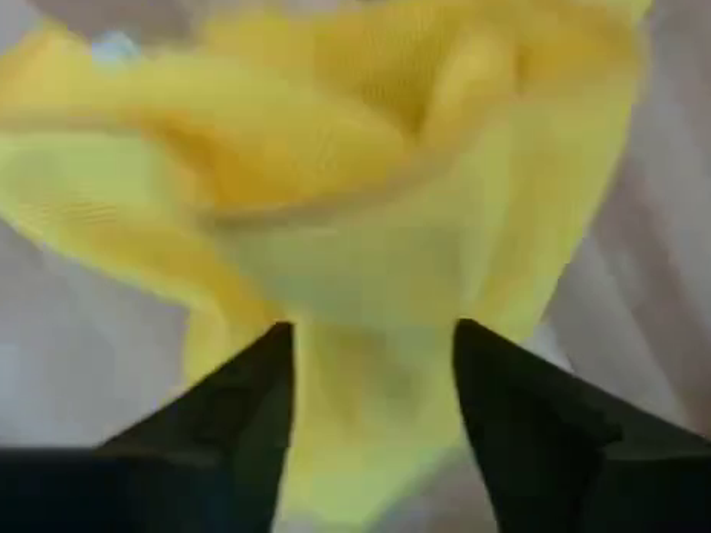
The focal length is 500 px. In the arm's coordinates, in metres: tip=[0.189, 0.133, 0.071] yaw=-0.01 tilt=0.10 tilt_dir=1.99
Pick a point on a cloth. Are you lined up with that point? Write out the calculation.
Cloth: pixel (374, 388)
Where the gripper would land: (378, 279)
Error right in the image ≈ -0.001 m
Error up in the image ≈ -0.037 m
Image right, in the arm's axes = (cos(yaw), sin(yaw)) = (cos(-0.01), sin(-0.01)) = (1.000, -0.010)
Image up, in the arm's axes = (-sin(yaw), cos(yaw)) = (0.010, 1.000)
Move = error right · image right + error up · image up = -0.001 · (1.000, -0.010) + (-0.037) · (0.010, 1.000) = (-0.001, -0.037) m
Target = tip + move = (0.189, 0.133) + (-0.001, -0.037) = (0.188, 0.096) m
Distance to move = √((-0.001)² + (-0.037)²) = 0.037 m
Lined up (within 0.02 m)? 0.037 ≥ 0.02, so no
